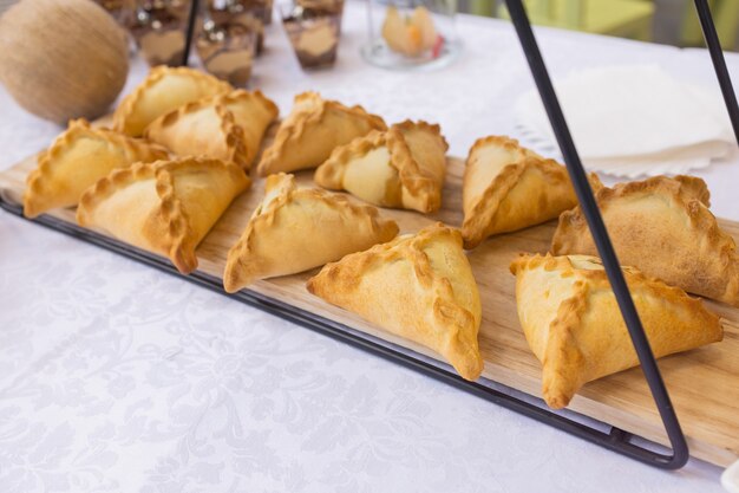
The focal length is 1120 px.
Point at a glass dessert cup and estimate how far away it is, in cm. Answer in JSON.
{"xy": [229, 46], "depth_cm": 99.3}
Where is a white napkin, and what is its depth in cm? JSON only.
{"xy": [634, 122], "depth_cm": 87.0}
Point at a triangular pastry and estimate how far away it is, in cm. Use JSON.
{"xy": [596, 319], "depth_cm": 60.0}
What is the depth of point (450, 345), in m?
0.61
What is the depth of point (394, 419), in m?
0.64
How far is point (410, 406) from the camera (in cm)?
64.8
